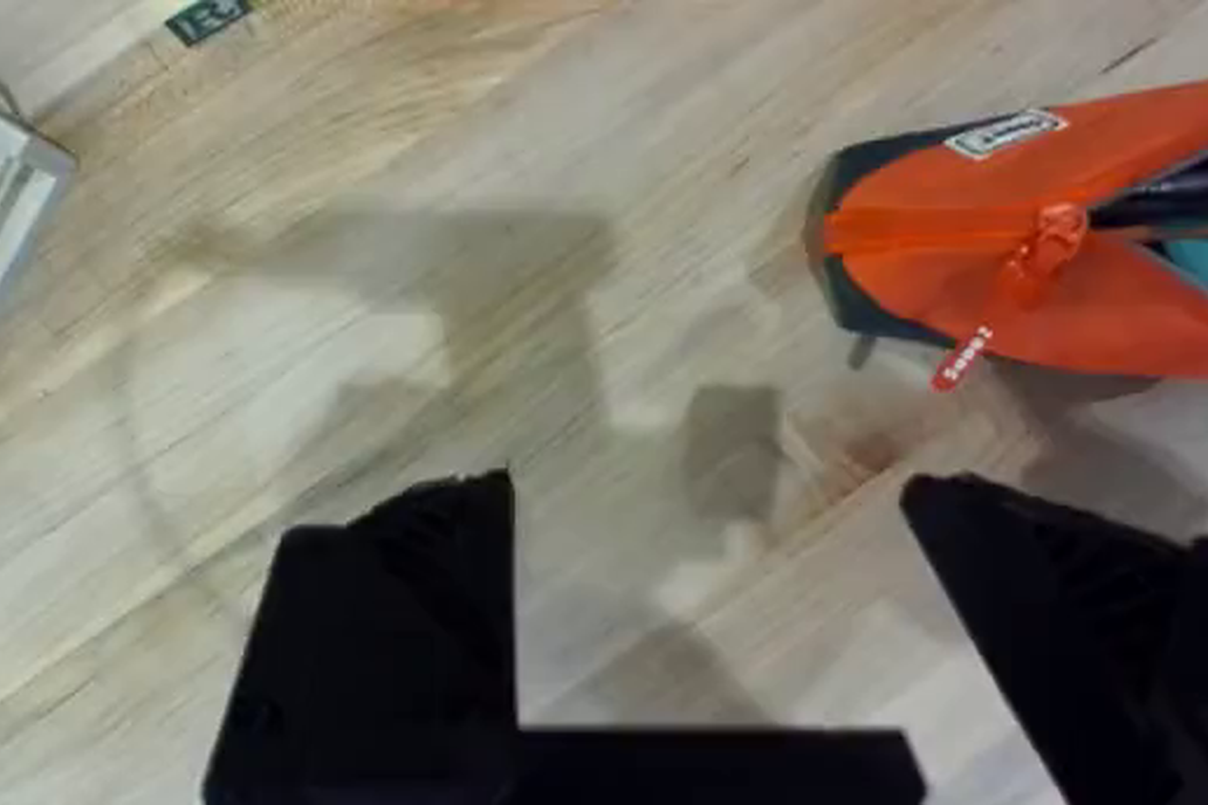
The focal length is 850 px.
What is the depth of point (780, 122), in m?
0.358
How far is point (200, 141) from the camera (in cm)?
34.0
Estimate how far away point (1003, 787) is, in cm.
39.4
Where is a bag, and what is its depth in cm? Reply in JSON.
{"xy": [996, 242], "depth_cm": 28.3}
